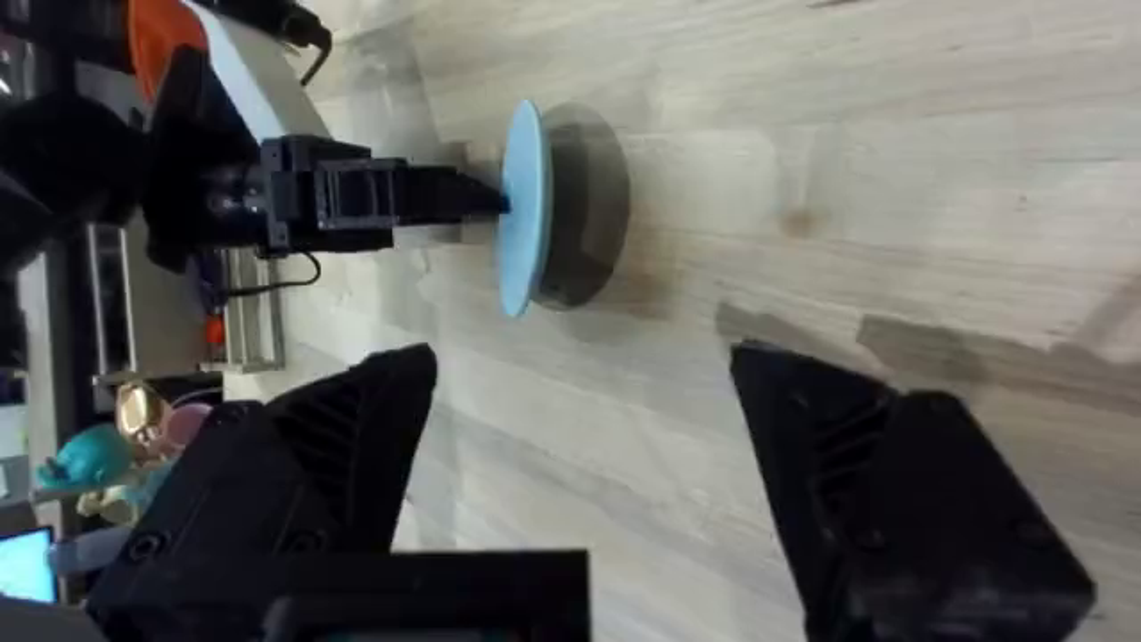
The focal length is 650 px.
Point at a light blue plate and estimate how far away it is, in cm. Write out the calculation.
Pixel: (517, 270)
Opposite edges: (515, 316), (535, 107)
Size in the image = sqrt((535 - 515)^2 + (316 - 107)^2) = 210 px
Physical size: about 10.6 cm
Distance = focal length * physical size / size in the image = 650 * 10.6 / 210 = 32.8 cm
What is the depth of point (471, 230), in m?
0.43
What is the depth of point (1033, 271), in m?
0.21
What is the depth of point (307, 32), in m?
0.48
